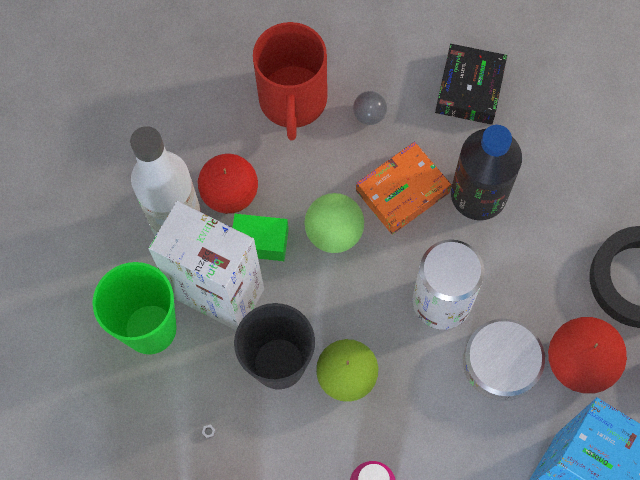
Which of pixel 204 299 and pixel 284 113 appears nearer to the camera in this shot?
pixel 204 299

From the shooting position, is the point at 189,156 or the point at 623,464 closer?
the point at 623,464

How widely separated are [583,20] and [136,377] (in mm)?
683

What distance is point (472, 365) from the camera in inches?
47.63

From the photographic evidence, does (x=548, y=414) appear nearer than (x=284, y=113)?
Yes

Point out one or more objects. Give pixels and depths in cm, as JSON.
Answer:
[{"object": "box", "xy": [208, 265], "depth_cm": 110.3}, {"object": "can", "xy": [447, 284], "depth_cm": 114.9}]

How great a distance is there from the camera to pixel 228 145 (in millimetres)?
1335

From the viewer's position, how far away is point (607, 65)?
1363 millimetres

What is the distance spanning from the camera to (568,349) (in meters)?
1.180

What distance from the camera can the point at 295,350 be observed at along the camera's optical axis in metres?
1.249

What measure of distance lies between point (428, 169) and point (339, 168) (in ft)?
0.346

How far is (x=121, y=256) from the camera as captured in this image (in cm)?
129.2

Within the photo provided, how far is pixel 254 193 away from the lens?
127.6 centimetres

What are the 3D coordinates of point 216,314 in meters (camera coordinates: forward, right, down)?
(1.235, -0.112, 0.081)

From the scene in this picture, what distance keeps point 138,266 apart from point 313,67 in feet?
1.120

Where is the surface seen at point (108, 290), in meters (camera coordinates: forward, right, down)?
(1.184, -0.220, 0.053)

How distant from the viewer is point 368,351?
120.2 centimetres

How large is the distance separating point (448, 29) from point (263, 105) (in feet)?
0.820
